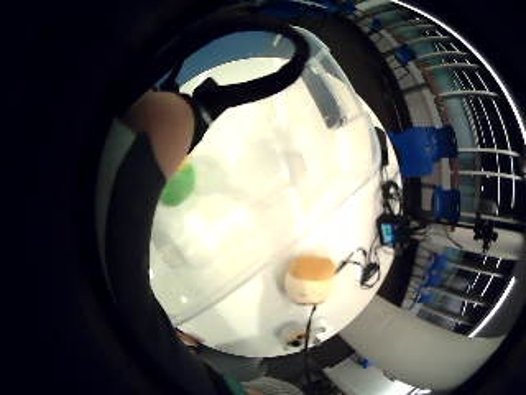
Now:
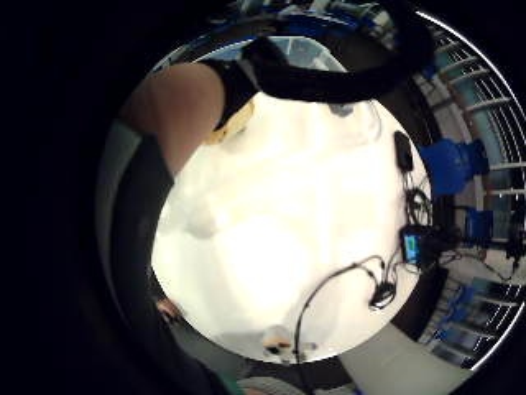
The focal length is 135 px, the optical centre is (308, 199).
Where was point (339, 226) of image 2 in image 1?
[327, 227]
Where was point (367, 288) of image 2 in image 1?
[356, 273]
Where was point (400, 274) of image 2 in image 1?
[380, 255]
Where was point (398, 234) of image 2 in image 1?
[376, 223]
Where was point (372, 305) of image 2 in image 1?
[362, 284]
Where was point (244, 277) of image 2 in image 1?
[251, 290]
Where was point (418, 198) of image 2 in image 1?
[392, 189]
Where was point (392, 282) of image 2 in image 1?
[375, 262]
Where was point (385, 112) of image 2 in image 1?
[363, 108]
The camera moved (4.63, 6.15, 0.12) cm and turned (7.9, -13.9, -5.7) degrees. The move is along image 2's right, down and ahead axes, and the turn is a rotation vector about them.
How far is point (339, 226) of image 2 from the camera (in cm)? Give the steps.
Match in image 1: (327, 227)
Lens distortion: small
With the camera's turn undone = (327, 227) rotated by (-7.9, 13.9, 5.7) degrees = (360, 253)
Shift in y = 253 - 226 = 27 px
Pixels from centre = 253 - 199 = 54 px
Depth = (focal length · move down - pixels from centre · move ahead) / shift = (135 · 6.15 - 54 · 0.12) / 27 = (830.25 - 6.48) / 27 = 823.77 / 27 = 30.5 cm
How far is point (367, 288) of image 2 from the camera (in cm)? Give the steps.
Match in image 1: (356, 273)
Lens distortion: too large to triangulate
Depth ≈ 31.3 cm
